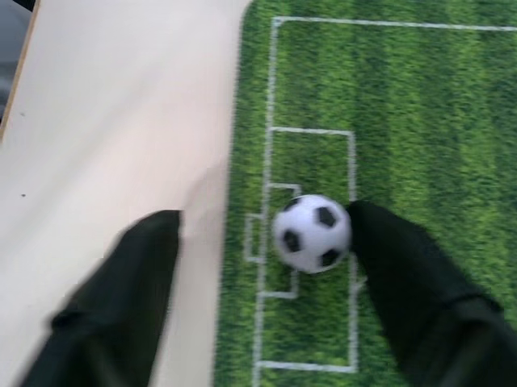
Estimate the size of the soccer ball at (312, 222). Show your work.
True size ~ 2.2 cm
Opposite edges: (312, 194), (312, 272)
Size in the image = 272 - 194 = 78 px
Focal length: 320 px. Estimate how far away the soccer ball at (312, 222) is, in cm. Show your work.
Distance from the camera = focal length * true size / size in the image = 320 * 2.2 / 78 = 9.0 cm
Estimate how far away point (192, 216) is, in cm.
10.7
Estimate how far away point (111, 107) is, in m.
0.12
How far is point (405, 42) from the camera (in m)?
0.12
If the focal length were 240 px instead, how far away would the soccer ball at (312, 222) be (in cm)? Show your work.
Distance from the camera = focal length * true size / size in the image = 240 * 2.2 / 78 = 6.8 cm
